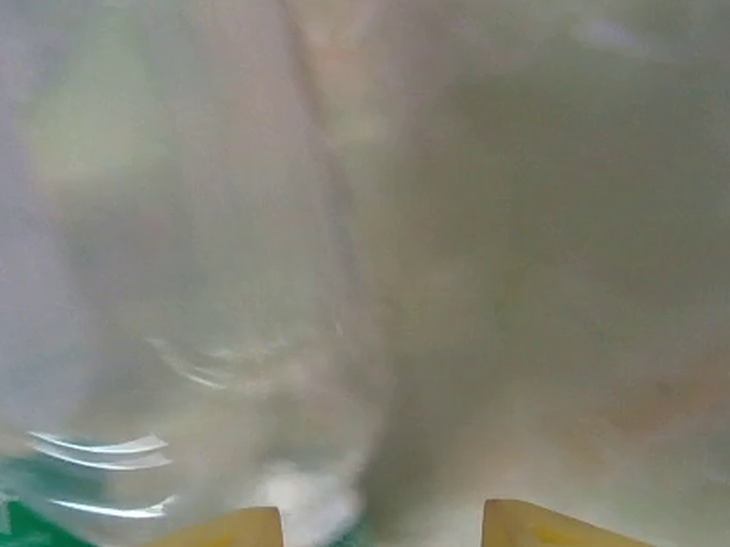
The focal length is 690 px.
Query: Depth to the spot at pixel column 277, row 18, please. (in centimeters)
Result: Looks like 15.0 cm.
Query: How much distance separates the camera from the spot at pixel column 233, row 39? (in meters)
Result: Approximately 0.153 m.
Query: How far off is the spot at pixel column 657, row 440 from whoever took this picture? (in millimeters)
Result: It's 118 mm away.
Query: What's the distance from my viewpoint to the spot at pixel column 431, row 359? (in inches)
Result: I'd estimate 5.3 in.
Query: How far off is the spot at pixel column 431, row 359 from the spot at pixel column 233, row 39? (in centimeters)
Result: I'd say 8.4 cm.
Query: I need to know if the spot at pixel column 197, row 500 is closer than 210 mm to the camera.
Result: Yes.
